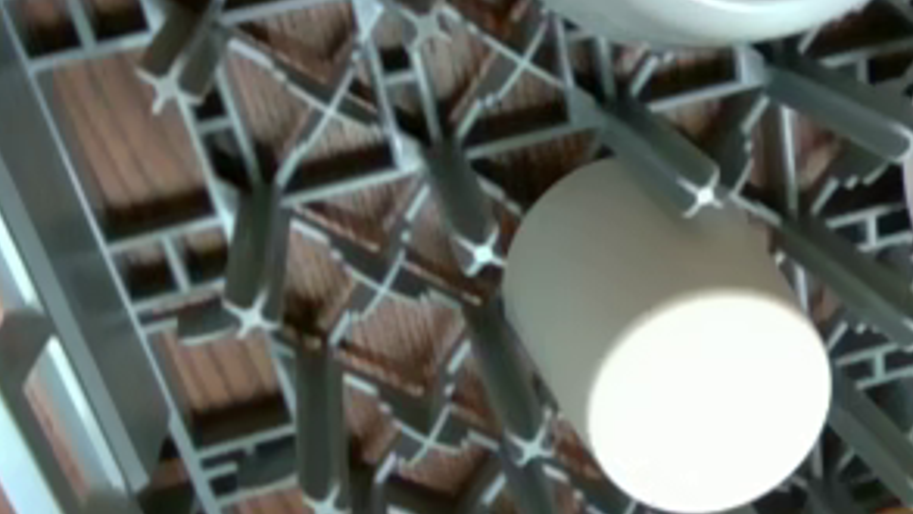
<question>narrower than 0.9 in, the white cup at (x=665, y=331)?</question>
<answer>no</answer>
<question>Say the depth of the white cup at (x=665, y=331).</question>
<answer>around 8.5 in</answer>
